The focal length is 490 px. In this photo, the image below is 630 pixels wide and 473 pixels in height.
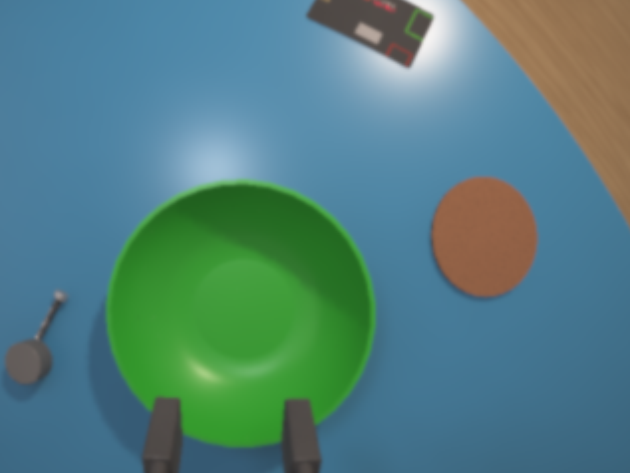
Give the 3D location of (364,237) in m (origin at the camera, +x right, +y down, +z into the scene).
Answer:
(0.034, 0.001, 0.335)

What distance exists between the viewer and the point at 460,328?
338 millimetres

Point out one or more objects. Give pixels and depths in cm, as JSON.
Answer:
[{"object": "bowl", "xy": [241, 309], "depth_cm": 32.4}, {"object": "bolt", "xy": [52, 313], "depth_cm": 31.0}, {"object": "coaster", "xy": [483, 237], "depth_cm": 33.7}, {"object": "cylinder", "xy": [28, 360], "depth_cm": 29.5}, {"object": "card", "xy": [372, 16], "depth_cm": 34.1}]

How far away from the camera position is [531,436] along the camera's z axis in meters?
0.339

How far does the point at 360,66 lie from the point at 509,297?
0.199 m

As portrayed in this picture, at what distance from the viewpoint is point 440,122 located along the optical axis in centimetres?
34.2

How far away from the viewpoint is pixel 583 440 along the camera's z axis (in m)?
0.342

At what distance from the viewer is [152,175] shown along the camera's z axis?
32.7cm

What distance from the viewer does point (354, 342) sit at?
298mm

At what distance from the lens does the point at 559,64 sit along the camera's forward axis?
40.38 inches

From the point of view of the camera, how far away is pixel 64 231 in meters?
0.321

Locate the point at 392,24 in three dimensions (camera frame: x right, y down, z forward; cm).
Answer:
(6.3, -15.9, 34.2)
